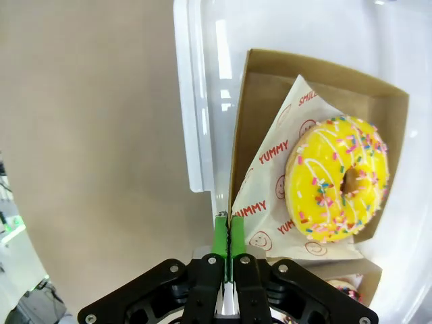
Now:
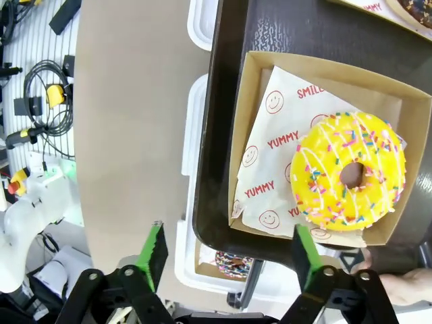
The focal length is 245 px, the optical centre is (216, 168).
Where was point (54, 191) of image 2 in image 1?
[18, 251]
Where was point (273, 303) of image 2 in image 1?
out of view
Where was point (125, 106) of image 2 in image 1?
[60, 87]
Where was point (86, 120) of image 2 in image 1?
[13, 133]
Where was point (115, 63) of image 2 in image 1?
[39, 20]
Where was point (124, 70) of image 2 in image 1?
[53, 25]
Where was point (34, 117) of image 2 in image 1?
out of view
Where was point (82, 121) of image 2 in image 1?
[8, 137]
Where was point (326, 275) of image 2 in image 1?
on the gripper
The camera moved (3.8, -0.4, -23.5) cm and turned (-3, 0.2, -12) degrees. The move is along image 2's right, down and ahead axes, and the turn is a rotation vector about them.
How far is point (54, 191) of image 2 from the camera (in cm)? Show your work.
Same point in image 1: (18, 251)
Lens distortion: too large to triangulate
Estimated depth: about 60.7 cm
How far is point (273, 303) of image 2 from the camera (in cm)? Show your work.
Same point in image 1: out of view, so can't triangulate
Estimated depth: about 51.9 cm
